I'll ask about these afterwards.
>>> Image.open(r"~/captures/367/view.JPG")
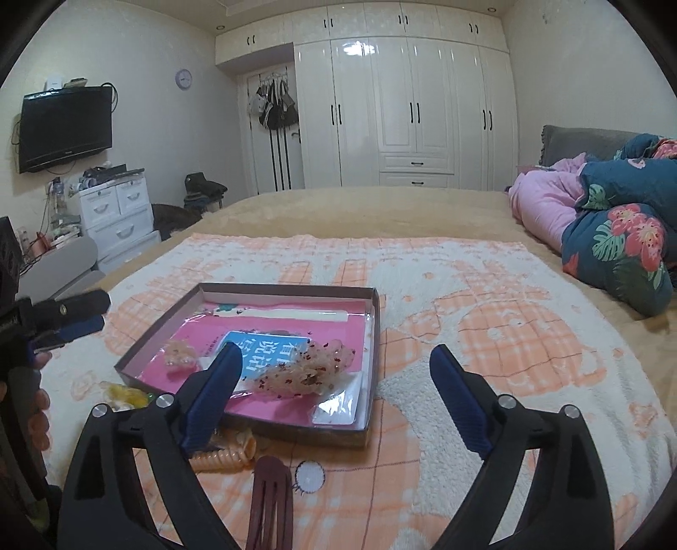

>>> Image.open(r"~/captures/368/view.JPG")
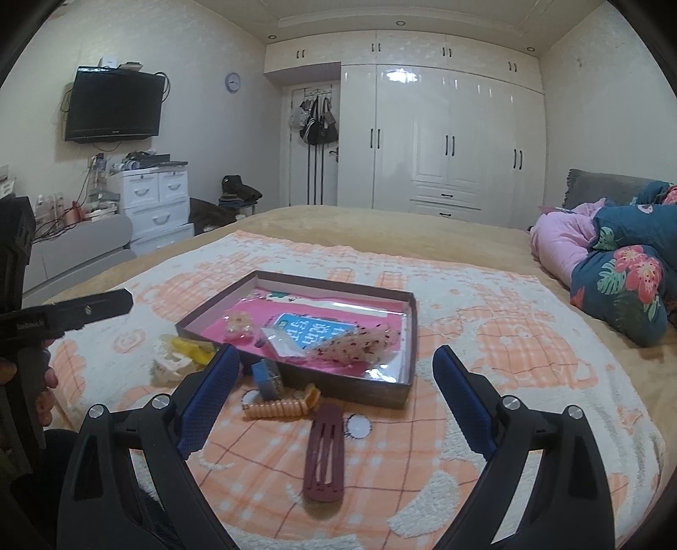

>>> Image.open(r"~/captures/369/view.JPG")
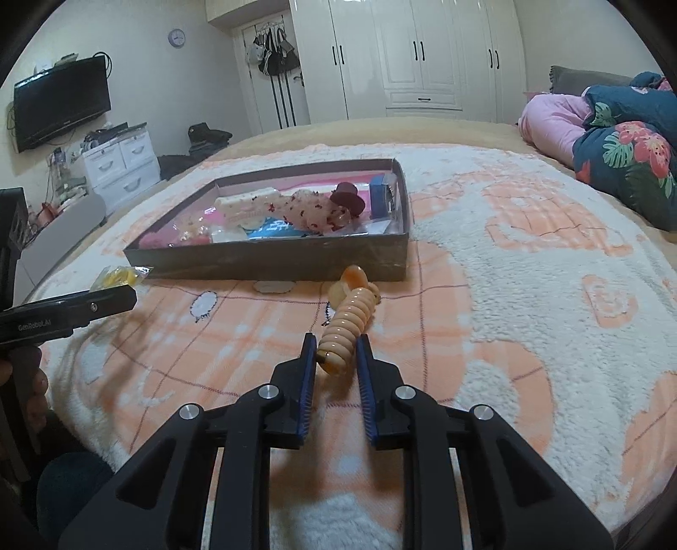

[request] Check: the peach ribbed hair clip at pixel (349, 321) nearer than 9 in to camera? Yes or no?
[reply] Yes.
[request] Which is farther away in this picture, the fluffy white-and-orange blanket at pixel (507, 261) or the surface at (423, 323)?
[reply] The fluffy white-and-orange blanket at pixel (507, 261).
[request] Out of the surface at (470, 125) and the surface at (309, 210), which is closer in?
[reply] The surface at (309, 210).
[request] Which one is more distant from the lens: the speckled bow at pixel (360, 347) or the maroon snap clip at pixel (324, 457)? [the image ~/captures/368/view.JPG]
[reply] The speckled bow.
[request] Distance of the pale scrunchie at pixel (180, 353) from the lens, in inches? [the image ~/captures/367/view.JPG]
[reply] 10.7 in.
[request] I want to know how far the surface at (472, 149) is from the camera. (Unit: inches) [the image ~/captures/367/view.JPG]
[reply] 87.1 in.
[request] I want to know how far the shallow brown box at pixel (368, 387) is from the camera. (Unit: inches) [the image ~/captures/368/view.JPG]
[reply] 9.6 in.
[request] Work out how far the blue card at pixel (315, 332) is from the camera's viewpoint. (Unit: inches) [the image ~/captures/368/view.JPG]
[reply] 14.7 in.
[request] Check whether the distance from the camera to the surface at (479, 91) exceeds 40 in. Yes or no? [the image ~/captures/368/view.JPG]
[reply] Yes.
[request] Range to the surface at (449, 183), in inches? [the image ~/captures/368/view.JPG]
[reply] 96.6 in.
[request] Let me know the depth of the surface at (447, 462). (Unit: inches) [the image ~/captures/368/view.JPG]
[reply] 6.8 in.
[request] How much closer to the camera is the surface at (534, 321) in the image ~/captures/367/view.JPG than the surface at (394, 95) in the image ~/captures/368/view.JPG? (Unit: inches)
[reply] 76.8 in.
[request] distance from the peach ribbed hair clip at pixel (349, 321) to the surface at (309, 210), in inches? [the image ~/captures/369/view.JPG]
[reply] 5.2 in.
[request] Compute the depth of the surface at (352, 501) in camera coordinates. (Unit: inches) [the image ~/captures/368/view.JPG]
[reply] 5.7 in.
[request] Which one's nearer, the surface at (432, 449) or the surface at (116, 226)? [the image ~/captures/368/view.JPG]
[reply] The surface at (432, 449).
